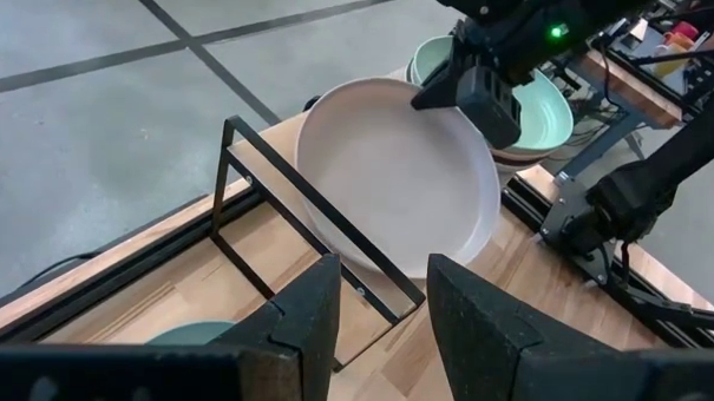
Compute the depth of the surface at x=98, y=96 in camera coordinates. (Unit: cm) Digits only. 154.2
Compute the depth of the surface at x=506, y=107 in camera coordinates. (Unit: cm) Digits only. 26.4
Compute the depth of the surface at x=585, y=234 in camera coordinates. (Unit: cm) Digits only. 59.2
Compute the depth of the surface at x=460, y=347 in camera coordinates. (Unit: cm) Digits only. 8.0
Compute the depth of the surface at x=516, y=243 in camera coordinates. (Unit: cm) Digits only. 61.1
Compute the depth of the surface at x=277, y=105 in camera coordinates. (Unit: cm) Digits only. 191.3
